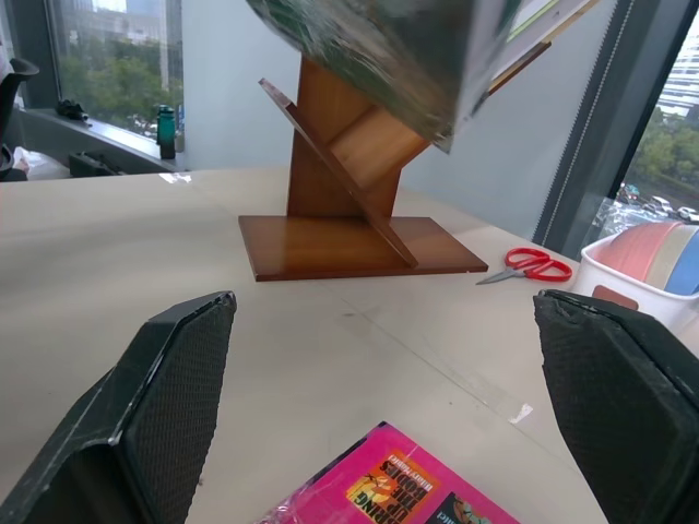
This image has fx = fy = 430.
For my depth test, please say which of the spot at pixel (638, 150) and the spot at pixel (222, 255) is the farther object. Reply in plain English.
Comparing the spot at pixel (638, 150) with the spot at pixel (222, 255), the object at greater depth is the spot at pixel (638, 150).
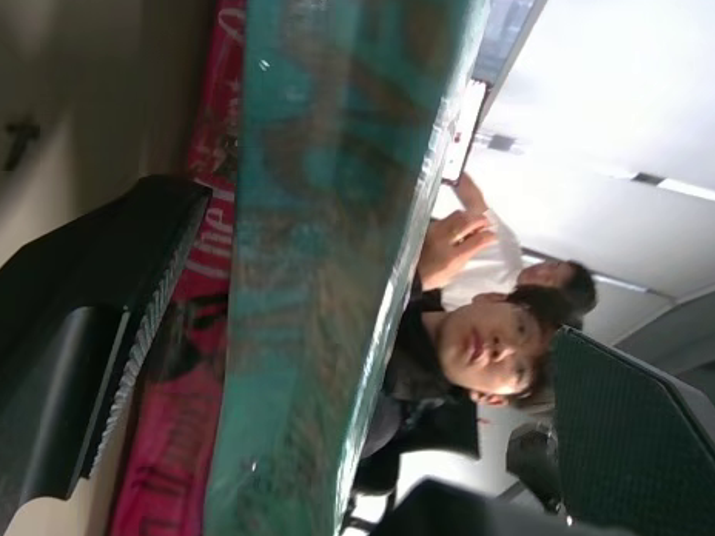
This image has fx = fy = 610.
For my depth test, please say which of the spot at pixel (271, 282) and the spot at pixel (54, 310) is the farther object. Reply in plain English.
Comparing the spot at pixel (271, 282) with the spot at pixel (54, 310), the object at greater depth is the spot at pixel (271, 282).
